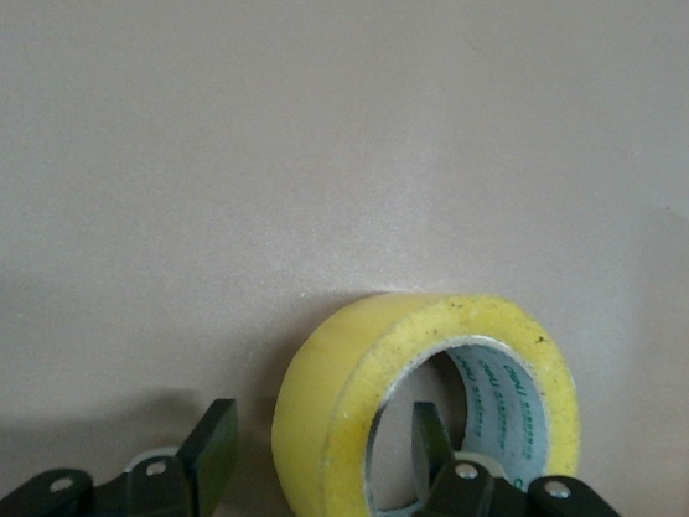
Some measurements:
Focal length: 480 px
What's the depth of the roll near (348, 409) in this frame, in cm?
Estimated at 14.2 centimeters.
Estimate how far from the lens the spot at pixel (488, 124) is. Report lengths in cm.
The camera is 23.3 centimeters from the spot at pixel (488, 124).
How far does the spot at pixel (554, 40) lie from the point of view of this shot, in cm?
Looks like 25.5 centimeters.
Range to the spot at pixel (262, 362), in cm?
Somewhere near 18.1 centimeters.
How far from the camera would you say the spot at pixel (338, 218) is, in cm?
Somewhere near 19.7 centimeters.
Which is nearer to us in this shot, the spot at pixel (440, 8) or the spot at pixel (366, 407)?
Closer: the spot at pixel (366, 407)
